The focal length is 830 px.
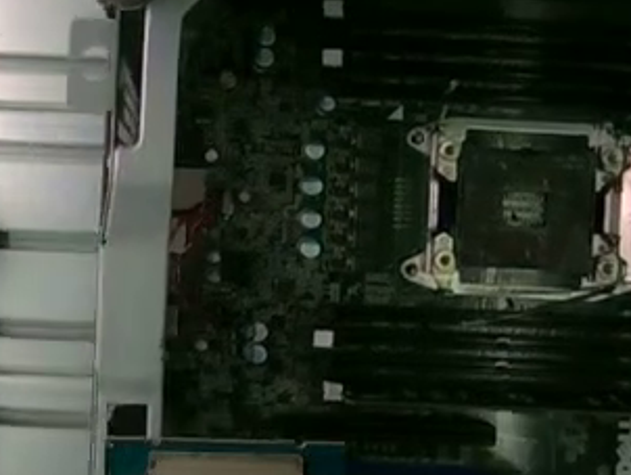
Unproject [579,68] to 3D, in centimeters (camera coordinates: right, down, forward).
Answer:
(11.0, -7.2, 37.3)

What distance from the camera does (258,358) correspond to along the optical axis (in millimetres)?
348

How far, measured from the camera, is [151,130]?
0.705ft

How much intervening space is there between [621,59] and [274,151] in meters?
0.15

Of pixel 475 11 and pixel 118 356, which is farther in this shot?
pixel 475 11

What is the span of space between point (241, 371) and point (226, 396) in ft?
0.04

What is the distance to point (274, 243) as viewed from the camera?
0.35 metres

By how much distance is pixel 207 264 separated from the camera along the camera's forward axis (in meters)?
0.35

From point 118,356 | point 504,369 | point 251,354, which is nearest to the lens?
point 118,356

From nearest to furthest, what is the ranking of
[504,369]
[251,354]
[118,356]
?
[118,356]
[251,354]
[504,369]

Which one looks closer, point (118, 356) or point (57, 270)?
point (118, 356)

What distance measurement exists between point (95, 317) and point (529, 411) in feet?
0.63

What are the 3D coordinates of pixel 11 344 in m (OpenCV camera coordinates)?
(-0.136, 0.048, 0.358)

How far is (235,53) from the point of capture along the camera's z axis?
1.150 feet

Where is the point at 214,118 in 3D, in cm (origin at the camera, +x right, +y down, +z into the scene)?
(-4.3, -5.1, 35.0)

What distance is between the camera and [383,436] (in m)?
0.36

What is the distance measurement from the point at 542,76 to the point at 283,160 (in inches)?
4.56

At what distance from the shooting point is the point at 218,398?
35.4cm

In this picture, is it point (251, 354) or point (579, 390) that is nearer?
point (251, 354)

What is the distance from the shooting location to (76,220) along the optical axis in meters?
0.36

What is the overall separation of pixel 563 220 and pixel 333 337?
0.363 ft

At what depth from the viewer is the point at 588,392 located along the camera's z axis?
1.237 feet

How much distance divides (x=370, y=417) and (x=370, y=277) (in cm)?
5.9
